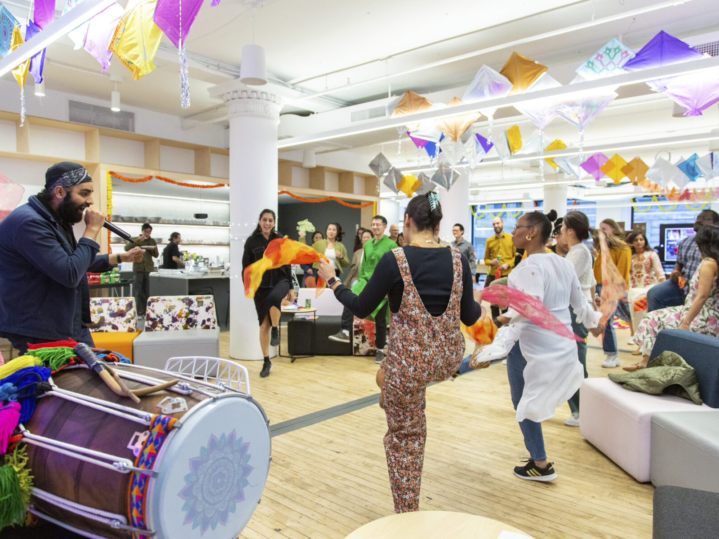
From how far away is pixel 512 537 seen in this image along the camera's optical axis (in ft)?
4.79

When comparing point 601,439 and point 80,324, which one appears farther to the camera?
point 601,439

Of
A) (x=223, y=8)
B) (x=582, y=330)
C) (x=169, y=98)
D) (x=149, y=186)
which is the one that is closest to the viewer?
(x=582, y=330)

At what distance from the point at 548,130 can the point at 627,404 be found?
8.36m

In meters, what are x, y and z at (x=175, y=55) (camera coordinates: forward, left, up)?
(5.90, 2.15, 2.52)

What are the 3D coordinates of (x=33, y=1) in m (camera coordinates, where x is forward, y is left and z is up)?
(3.51, 2.25, 1.86)

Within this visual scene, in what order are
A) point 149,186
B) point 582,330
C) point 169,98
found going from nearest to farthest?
point 582,330, point 169,98, point 149,186

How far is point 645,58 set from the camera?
4.17m

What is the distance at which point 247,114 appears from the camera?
20.3 ft

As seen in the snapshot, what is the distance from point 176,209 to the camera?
36.0 feet

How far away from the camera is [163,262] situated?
9565 mm

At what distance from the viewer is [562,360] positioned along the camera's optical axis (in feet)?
8.94

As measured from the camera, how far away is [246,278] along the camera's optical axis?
8.85 ft

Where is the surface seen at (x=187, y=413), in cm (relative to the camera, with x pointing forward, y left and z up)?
(128, 44, -37)

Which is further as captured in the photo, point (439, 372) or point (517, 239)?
point (517, 239)

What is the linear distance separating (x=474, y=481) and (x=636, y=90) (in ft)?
15.7

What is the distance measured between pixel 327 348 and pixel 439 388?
1.99 m

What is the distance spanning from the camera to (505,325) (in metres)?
3.03

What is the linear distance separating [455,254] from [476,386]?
3196 mm

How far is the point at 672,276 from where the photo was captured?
5.36 metres

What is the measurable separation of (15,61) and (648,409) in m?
5.27

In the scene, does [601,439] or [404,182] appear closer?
[601,439]

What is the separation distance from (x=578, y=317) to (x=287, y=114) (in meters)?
7.05
